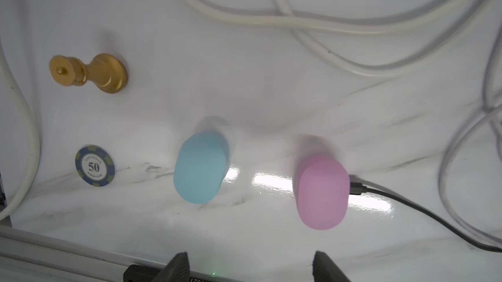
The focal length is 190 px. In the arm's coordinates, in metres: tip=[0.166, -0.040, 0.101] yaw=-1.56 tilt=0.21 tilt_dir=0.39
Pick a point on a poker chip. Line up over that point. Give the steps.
Poker chip: pixel (95, 168)
Going straight down, the gripper lands at: (259, 184)
Gap right in the image ≈ -0.165 m
Gap up in the image ≈ 0.010 m
Image right, in the arm's axes = (cos(yaw), sin(yaw)) = (cos(-1.56), sin(-1.56)) = (0.011, -1.000)
Image up, in the arm's axes = (-sin(yaw), cos(yaw)) = (1.000, 0.011)
Move = gap right × image right + gap up × image up = -0.165 × (0.011, -1.000) + 0.010 × (1.000, 0.011) = (0.008, 0.165) m
New position = tip + move = (0.166, -0.040) + (0.008, 0.165) = (0.174, 0.125) m
Distance to move = √(0.008² + 0.165²) = 0.165 m
Lined up before the move (within 0.02 m)? 0.165 ≥ 0.02, so no
